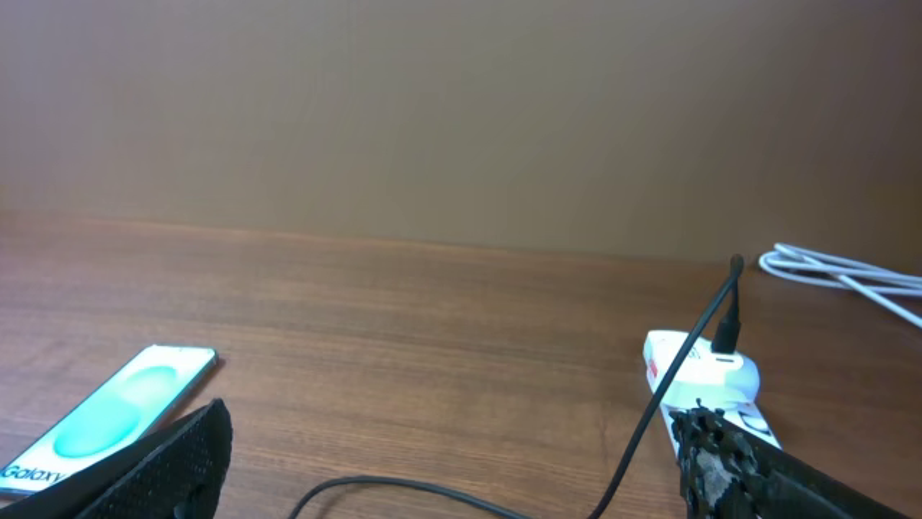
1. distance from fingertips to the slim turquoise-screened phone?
35.6 centimeters
